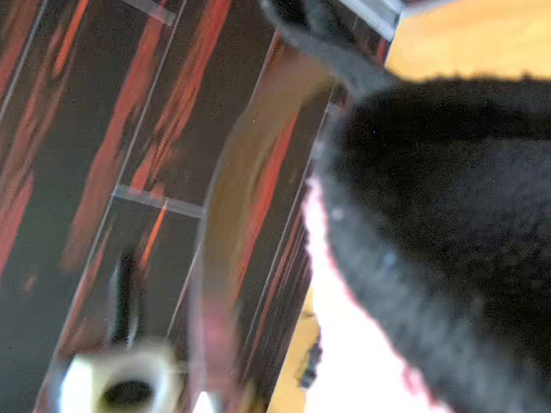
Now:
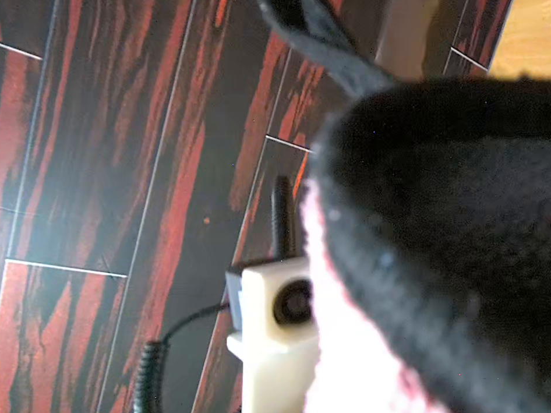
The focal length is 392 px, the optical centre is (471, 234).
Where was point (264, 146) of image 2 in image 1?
[111, 200]
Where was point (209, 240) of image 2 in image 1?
[30, 310]
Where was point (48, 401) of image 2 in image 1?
out of view
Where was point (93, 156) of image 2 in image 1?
out of view
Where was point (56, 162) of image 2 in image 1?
out of view
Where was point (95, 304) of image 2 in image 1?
out of view
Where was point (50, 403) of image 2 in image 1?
out of view
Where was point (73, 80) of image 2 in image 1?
out of view
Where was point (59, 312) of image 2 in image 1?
out of view
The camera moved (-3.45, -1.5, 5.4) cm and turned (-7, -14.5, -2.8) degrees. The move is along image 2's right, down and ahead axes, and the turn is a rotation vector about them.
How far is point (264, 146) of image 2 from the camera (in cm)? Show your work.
Match in image 1: (111, 200)
Lens distortion: small
Corrected for the turn = (111, 200) rotated by (7, 14.5, 2.8) degrees = (260, 148)
Shift in x = 260 - 264 = -4 px, too small to triangulate
Depth: about 56.8 cm
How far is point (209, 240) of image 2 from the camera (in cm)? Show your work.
Match in image 1: (30, 310)
Lens distortion: small
Corrected for the turn = (30, 310) rotated by (7, 14.5, 2.8) degrees = (210, 236)
Shift in y = 236 - 240 = -4 px, too small to triangulate
Depth: about 56.9 cm
